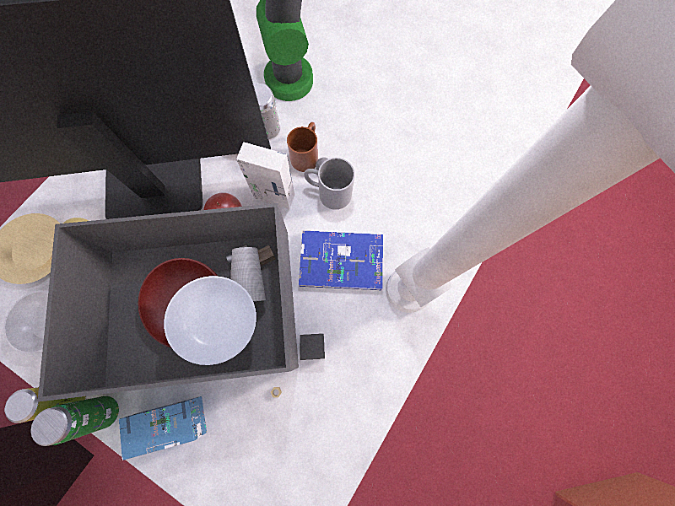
1. Could you check if the cup at x=248, y=271 is closer to the camera than 18 inches? Yes or no?
No.
2. Camera distance of the block at x=312, y=347? Say it as you would aloud.
Twenty-nine inches.
3. Range to the spot at pixel x=515, y=35? Say it as you would aloud.
Forty inches.
4. Which is farther away in this picture, the plate at x=26, y=248 or the spot at pixel x=45, y=160?
The plate at x=26, y=248.
5. Give the 3D distance separating the block at x=312, y=347 and the plate at x=26, y=248. Say it as you would aloud.
Twenty-seven inches.
6. Identify the one closer to the camera: the mug at x=336, y=180 or the spot at pixel x=623, y=163.
The spot at pixel x=623, y=163.
7. Compute the depth of the spot at pixel x=157, y=168 in camera coordinates. Say it as you would aloud.
Thirty-four inches.
8. Find the distance between the spot at pixel x=665, y=157 and the camera. Say it as you would aloud.
Seven inches.
